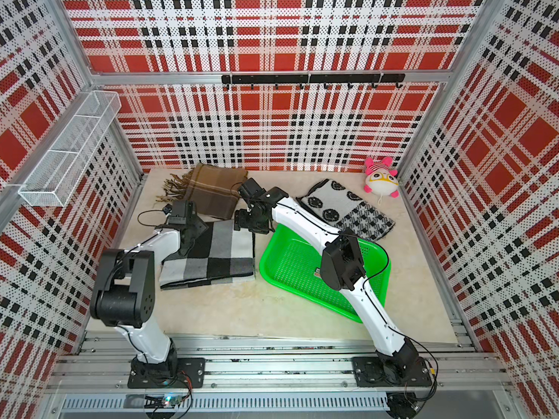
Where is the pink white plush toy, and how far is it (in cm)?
(382, 179), 111.0 cm
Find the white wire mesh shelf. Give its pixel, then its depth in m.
(52, 182), 0.695 m
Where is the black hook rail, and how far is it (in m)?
(276, 80), 0.899 m
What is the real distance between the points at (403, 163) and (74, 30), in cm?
128.1
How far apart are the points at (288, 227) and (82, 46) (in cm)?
83.3
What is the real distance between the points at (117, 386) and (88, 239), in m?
0.46
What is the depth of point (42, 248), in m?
0.73
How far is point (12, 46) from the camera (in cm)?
64.2
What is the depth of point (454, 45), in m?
0.86
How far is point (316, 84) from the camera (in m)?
0.96
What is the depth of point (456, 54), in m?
0.88
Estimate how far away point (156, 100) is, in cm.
99.7
